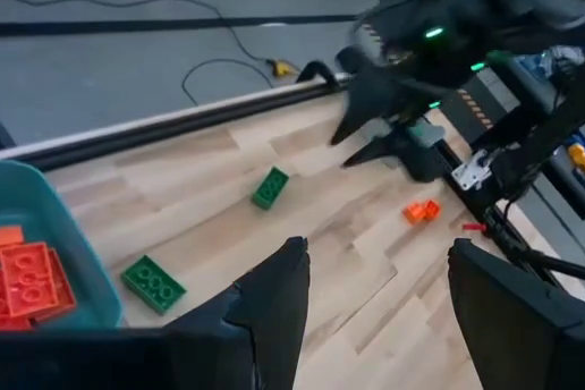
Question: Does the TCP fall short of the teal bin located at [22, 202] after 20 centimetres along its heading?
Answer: Yes.

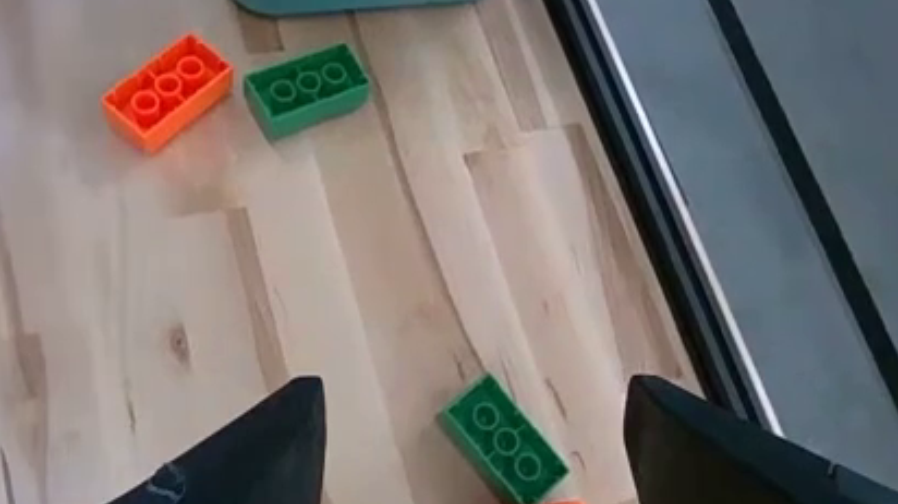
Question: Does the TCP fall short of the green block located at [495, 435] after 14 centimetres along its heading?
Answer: Yes.

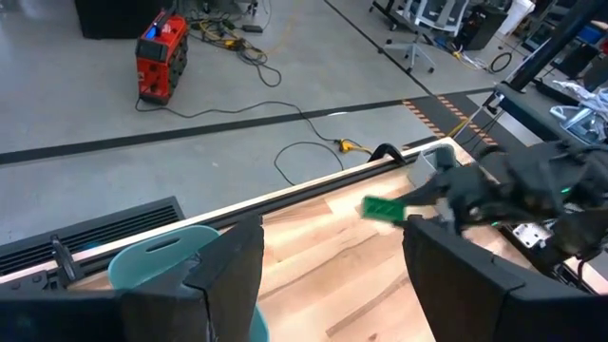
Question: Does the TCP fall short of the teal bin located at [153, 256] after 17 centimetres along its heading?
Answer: Yes.

